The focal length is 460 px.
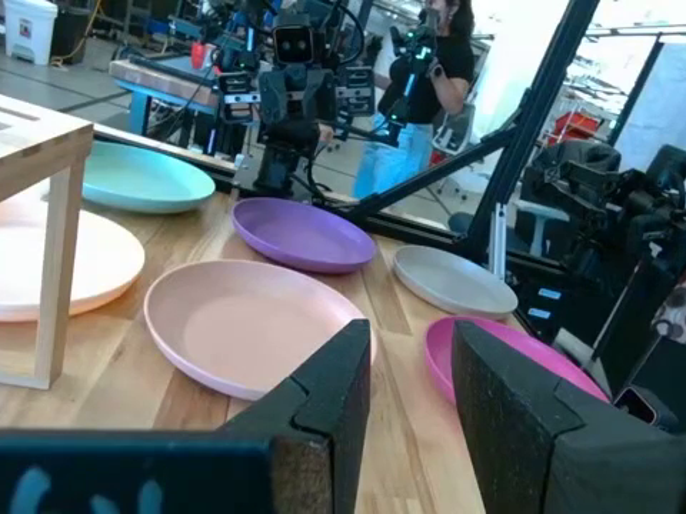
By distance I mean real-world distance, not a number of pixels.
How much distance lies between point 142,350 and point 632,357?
2.415 metres

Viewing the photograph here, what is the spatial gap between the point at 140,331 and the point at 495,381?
35.7cm

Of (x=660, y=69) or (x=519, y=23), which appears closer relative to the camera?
(x=660, y=69)

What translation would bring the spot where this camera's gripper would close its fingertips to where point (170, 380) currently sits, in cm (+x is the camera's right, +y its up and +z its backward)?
(-14.0, -6.9, -23.0)

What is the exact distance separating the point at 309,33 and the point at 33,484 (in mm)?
575

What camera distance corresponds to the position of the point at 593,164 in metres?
2.037

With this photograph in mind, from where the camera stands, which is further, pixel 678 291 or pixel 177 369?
pixel 678 291

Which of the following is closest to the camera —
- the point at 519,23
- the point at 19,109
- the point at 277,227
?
the point at 19,109

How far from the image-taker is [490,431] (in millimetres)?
79

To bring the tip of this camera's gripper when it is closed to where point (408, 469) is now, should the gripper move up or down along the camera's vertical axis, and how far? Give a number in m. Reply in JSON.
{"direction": "down", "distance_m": 0.132}

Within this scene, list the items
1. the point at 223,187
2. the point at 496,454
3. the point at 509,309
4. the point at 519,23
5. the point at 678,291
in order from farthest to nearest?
the point at 519,23 → the point at 678,291 → the point at 223,187 → the point at 509,309 → the point at 496,454

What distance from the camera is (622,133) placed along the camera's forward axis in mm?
2375

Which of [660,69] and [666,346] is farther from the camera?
[660,69]

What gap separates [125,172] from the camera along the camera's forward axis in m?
0.646

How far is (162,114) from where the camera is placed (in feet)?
6.581

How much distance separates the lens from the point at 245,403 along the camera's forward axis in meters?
0.340

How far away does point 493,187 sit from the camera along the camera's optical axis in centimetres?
76.6

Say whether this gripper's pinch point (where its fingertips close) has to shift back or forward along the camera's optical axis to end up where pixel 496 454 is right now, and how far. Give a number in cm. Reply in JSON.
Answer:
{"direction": "back", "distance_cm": 3.1}

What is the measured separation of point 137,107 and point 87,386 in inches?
68.20

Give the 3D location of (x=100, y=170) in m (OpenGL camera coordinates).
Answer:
(-0.316, 0.113, -0.627)

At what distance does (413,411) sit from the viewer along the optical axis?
15.21 inches

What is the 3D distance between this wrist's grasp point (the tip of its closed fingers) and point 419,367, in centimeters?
35.7

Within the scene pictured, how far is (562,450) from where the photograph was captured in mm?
56

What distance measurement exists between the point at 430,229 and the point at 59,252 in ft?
2.142

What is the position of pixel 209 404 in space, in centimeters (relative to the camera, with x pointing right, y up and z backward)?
(-9.3, -10.4, -32.9)

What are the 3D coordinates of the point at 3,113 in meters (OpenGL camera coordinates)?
(-0.157, 0.067, -0.224)

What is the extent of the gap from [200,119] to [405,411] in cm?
185.5
